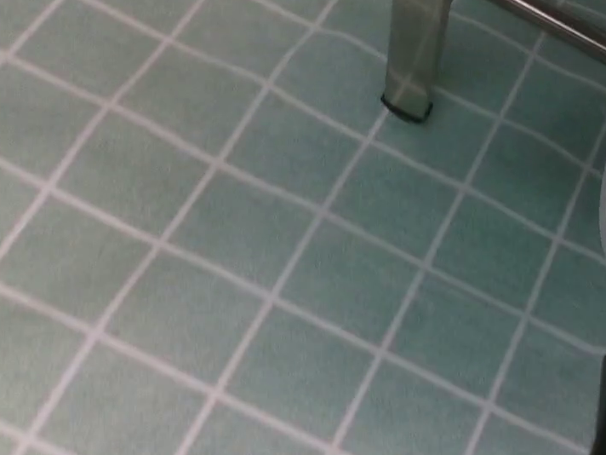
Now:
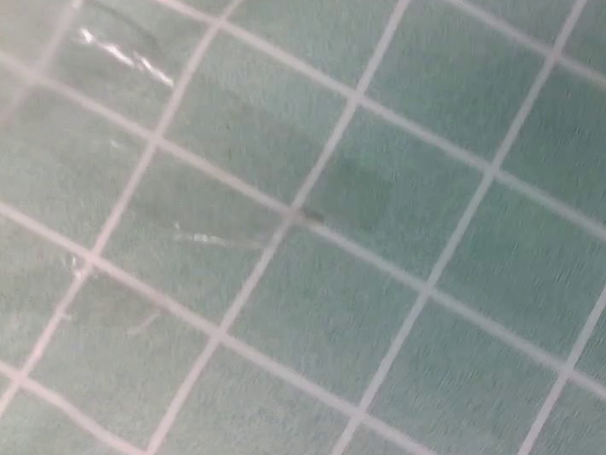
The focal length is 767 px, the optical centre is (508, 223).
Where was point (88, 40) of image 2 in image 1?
out of view
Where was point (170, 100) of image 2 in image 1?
out of view
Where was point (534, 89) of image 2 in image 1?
[208, 409]
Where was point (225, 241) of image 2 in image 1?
out of view
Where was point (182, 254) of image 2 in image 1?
out of view
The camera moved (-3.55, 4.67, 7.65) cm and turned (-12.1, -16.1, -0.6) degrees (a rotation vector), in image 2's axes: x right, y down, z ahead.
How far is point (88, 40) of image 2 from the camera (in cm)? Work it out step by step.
Match in image 1: out of view, so can't triangulate
Estimated depth ≈ 25.3 cm
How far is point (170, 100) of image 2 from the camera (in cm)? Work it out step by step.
Match in image 1: out of view, so can't triangulate
Estimated depth ≈ 24.9 cm
